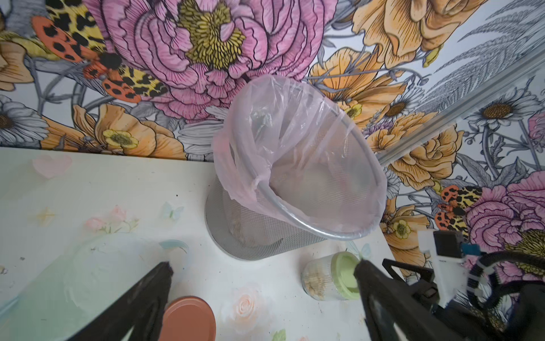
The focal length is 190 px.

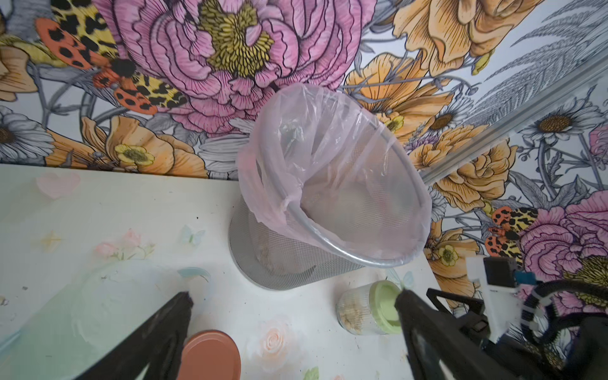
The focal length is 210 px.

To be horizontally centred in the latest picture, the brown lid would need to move right.
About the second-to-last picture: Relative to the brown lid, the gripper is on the right.
